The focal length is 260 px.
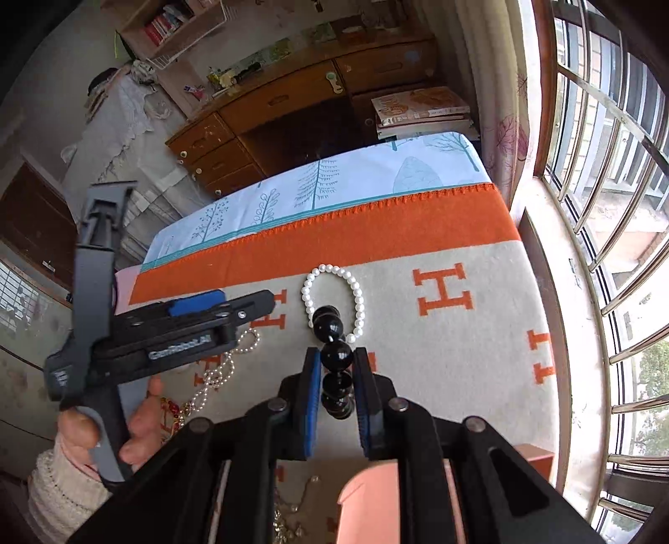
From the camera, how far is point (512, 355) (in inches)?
6.25

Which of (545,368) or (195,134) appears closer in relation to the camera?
(545,368)

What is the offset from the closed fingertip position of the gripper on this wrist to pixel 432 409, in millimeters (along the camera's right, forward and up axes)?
(72, 38, -55)

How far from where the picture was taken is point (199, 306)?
0.22 meters

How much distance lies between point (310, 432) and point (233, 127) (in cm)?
111.6

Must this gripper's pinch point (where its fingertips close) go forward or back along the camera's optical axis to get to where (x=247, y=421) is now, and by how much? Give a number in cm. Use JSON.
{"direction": "back", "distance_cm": 6.2}

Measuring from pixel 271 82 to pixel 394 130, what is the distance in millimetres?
500

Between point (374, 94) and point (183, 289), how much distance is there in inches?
32.91

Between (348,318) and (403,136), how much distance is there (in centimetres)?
57.8

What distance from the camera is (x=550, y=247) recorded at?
1.606 ft

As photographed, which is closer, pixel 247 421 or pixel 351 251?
pixel 247 421

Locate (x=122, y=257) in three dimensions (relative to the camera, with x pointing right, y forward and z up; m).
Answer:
(-1.688, 1.490, 0.246)

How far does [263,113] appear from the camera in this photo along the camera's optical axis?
2.571 ft

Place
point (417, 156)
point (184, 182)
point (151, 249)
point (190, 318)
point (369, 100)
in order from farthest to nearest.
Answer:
point (184, 182) → point (369, 100) → point (151, 249) → point (417, 156) → point (190, 318)

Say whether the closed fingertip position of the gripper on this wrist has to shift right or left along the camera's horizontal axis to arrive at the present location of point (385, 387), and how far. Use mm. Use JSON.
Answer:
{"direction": "right", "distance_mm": 18}

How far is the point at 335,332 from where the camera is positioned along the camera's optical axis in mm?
131

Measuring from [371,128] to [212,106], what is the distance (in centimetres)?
68.8

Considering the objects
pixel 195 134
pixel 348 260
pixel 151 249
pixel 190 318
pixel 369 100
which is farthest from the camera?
pixel 195 134

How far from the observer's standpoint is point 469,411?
0.15 meters

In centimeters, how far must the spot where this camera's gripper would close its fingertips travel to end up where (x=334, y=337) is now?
1.1

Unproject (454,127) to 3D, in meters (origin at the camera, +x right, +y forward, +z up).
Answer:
(0.308, 0.515, 0.417)

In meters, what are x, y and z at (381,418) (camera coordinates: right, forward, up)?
(0.014, 0.072, -0.041)

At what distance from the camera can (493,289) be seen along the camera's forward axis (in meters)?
0.19

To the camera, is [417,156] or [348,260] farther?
[417,156]

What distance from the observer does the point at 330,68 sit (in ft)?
2.01

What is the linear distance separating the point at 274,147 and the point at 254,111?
0.30 meters

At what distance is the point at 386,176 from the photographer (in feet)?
0.95
